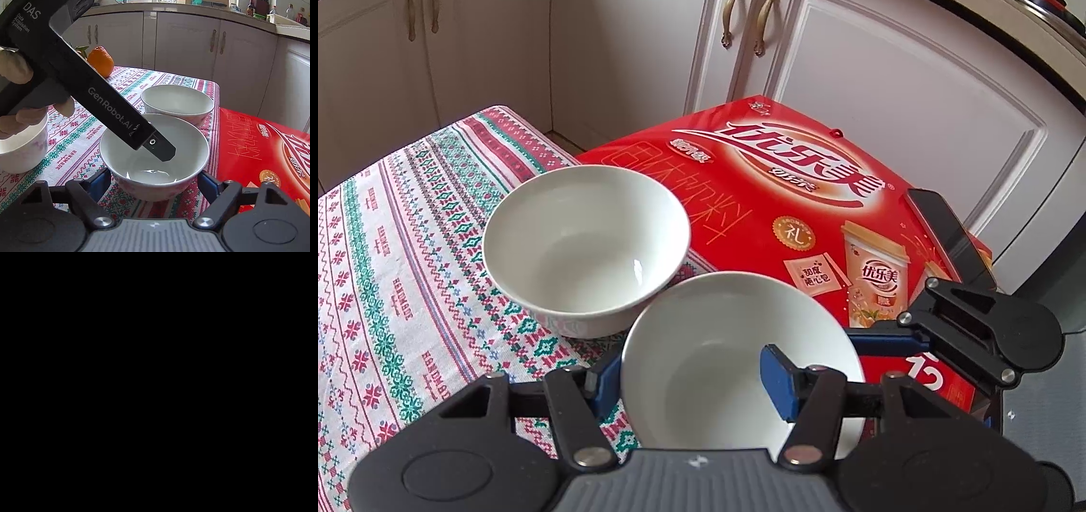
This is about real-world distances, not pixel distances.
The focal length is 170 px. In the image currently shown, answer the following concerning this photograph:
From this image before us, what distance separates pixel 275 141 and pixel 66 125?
39.5cm

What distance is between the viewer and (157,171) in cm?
17.5

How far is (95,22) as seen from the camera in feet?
3.277

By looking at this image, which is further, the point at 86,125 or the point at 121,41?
the point at 121,41

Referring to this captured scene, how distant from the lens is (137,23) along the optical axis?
954 mm

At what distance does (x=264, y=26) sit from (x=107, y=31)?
3.247ft

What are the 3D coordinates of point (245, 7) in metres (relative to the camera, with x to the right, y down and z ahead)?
(0.748, -0.992, 1.039)

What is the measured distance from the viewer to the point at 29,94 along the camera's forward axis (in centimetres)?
10.4

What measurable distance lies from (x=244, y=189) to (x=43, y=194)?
0.359 feet

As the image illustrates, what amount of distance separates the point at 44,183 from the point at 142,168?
0.360 feet

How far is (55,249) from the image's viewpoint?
0.115 feet

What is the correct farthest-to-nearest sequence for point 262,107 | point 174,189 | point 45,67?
point 262,107 > point 174,189 > point 45,67

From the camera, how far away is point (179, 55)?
3.307 ft

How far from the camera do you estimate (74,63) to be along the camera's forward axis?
83 mm

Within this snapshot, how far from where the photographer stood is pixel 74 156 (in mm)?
215

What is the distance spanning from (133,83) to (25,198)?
0.419m

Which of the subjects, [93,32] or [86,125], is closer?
[86,125]

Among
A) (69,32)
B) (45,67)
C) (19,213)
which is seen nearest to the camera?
(19,213)

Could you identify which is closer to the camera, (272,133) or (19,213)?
(19,213)

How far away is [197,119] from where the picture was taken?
220 mm

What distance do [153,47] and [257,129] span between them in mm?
896

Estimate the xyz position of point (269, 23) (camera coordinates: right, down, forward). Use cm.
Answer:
(65.3, -59.3, 69.8)

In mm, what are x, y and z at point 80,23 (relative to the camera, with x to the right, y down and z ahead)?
(-536, -744, 1016)
